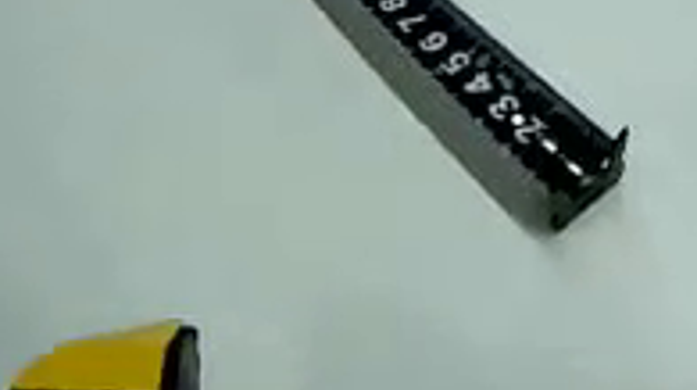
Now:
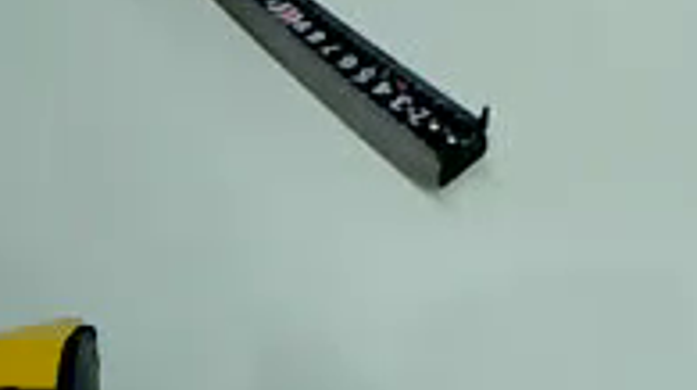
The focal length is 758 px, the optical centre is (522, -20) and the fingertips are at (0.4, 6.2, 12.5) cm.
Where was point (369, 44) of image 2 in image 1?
[464, 17]
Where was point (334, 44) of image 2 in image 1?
[417, 14]
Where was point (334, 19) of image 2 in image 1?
out of view
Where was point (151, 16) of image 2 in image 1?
out of view
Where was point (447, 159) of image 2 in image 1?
[564, 195]
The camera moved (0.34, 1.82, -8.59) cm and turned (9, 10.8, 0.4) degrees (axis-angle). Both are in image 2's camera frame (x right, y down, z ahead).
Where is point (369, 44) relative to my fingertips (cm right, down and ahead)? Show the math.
Same point in image 1: (464, 17)
Lens distortion: small
With the camera's turn undone = (464, 17) rotated by (-9, -10.8, -0.4) degrees = (314, 143)
Shift in y = 143 − 44 = 99 px
Pixels from centre = 143 − (-20) = 163 px
Depth = (focal length × move down − pixels from centre × move ahead) / shift = (758 × 1.82 − 163 × (-8.59)) / 99 = (1379.56 − (-1400.17)) / 99 = 2779.73 / 99 = 28.1 cm
Right of the camera = (x − centre x) × depth / focal length = (369 − 522) × 28.1 / 758 = -5.7 cm
Down from the camera = (y − centre y) × depth / focal length = (44 − (-20)) × 28.1 / 758 = 2.4 cm
Offset = (right, down, depth) − fingertips = (-5.7, 2.4, 28.1) − (0.4, 6.2, 12.5) = (-6.1, -3.8, 15.6) cm
Between the fingers? no
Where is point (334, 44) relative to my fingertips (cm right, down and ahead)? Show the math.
Same point in image 1: (417, 14)
Lens distortion: small
With the camera's turn undone = (417, 14) rotated by (-9, -10.8, -0.4) degrees = (262, 141)
Shift in y = 141 − 44 = 97 px
Pixels from centre = 141 − (-20) = 161 px
Depth = (focal length × move down − pixels from centre × move ahead) / shift = (758 × 1.82 − 161 × (-8.59)) / 97 = (1379.56 − (-1382.99)) / 97 = 2762.55 / 97 = 28.5 cm
Right of the camera ≈ -7.3 cm
Down from the camera ≈ 2.5 cm
Offset = (right, down, depth) − fingertips = (-7.3, 2.5, 28.5) − (0.4, 6.2, 12.5) = (-7.7, -3.7, 16.0) cm
Between the fingers? no
